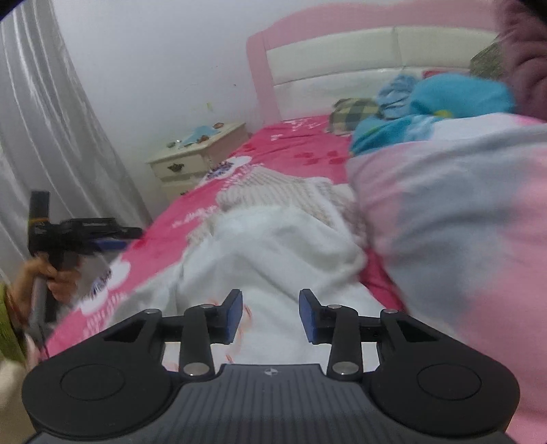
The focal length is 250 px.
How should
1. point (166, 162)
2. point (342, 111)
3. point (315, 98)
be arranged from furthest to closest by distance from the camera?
1. point (166, 162)
2. point (315, 98)
3. point (342, 111)

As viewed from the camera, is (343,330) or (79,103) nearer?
(343,330)

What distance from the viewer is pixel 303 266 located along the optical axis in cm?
36.1

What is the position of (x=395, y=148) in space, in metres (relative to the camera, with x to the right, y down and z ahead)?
(0.149, -0.104, 0.273)

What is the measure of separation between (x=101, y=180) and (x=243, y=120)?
0.928m

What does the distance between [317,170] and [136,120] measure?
127.5 centimetres

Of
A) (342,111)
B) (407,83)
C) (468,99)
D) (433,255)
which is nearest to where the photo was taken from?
(433,255)

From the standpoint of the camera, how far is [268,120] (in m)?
1.242

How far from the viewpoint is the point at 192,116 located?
147.5 cm

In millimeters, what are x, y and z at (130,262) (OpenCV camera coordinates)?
(-392, 79, 625)

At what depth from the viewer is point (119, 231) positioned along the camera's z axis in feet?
1.027

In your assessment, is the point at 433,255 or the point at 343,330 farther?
the point at 433,255

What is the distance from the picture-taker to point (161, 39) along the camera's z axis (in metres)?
1.086

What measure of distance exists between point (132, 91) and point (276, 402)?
1722mm

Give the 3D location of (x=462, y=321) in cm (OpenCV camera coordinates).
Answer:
(14.4, 6.6, 14.5)

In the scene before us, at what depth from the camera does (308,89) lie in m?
1.041

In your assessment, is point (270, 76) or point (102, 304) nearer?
point (102, 304)

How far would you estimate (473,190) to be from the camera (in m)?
0.148

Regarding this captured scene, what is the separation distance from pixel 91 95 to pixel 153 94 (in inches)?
16.37

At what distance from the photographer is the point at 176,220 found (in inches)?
28.65

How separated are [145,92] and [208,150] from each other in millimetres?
664

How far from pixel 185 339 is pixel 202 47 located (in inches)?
61.24

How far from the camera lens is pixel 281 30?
923 millimetres
